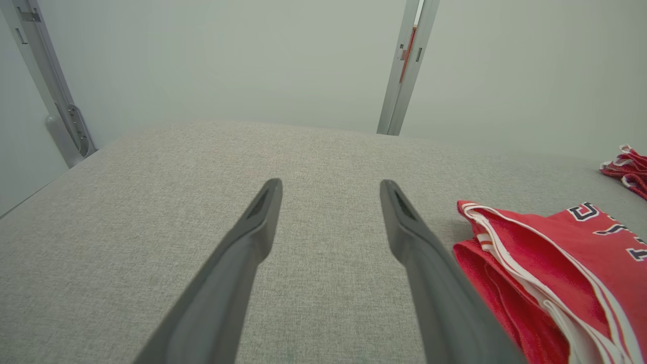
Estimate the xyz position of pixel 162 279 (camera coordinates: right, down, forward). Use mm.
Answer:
(-127, 84, 190)

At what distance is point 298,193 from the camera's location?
0.927 feet

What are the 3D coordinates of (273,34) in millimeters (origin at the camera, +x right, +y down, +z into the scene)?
(-128, -364, 636)

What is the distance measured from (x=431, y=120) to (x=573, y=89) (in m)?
0.416

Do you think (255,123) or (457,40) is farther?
(457,40)

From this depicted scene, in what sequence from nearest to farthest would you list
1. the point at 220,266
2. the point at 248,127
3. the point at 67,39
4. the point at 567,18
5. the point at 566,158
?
the point at 220,266
the point at 248,127
the point at 566,158
the point at 567,18
the point at 67,39

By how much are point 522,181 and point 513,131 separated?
52.4cm

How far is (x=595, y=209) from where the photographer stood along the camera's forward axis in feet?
0.847

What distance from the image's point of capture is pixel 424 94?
708mm

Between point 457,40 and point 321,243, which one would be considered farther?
point 457,40

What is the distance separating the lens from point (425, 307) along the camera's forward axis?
6.5cm

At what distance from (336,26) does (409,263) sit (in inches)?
26.72

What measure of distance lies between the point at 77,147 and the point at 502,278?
1131 millimetres

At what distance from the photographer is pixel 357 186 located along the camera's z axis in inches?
11.95

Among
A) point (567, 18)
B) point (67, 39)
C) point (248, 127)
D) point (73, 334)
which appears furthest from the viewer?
point (67, 39)

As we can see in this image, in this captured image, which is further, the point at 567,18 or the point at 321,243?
the point at 567,18

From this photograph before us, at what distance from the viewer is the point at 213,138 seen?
1.259ft

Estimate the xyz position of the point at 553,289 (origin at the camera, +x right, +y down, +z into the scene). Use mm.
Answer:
(174, 87, 175)

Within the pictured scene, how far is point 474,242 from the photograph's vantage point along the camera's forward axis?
226mm

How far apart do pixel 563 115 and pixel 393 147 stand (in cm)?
70.9

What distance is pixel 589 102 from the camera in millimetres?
701

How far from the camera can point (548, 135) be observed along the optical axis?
0.763 meters

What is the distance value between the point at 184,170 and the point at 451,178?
353mm
